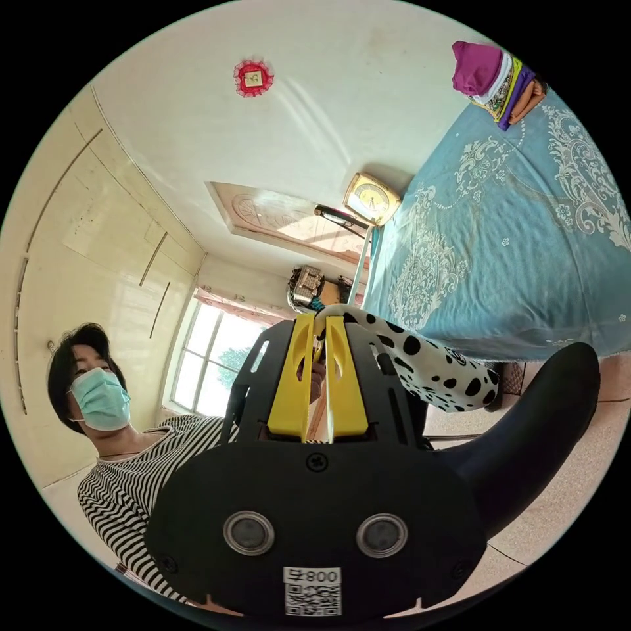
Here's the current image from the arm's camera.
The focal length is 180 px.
Query: what's the real distance the spot at column 253, row 260 to the spot at column 170, row 194
A. 12.7 ft
B. 5.9 ft
C. 2.7 ft
Result: B
Query: What's the distance from my viewpoint to the spot at column 392, row 269?
A. 1.4 ft
B. 6.4 ft
C. 0.6 ft
D. 2.9 ft
Result: D
Query: From the viewpoint of this shot, is the spot at column 298, row 191 under 2 ft away?
A. No
B. Yes
Result: A
Query: Could you figure out which of the spot at column 269, row 245 and the spot at column 216, row 403 is farther away?
A. the spot at column 269, row 245
B. the spot at column 216, row 403
Result: B
Query: distance camera the spot at column 170, row 194
A. 5.3 ft
B. 11.7 ft
Result: A
Query: Checking: how far is the spot at column 392, row 269 from the spot at column 216, row 403?
A. 13.1 ft
B. 6.5 ft
Result: A
Query: Tell me the distance from the camera to the spot at column 253, row 260.
A. 32.2 ft
B. 10.3 ft
C. 18.2 ft
Result: B
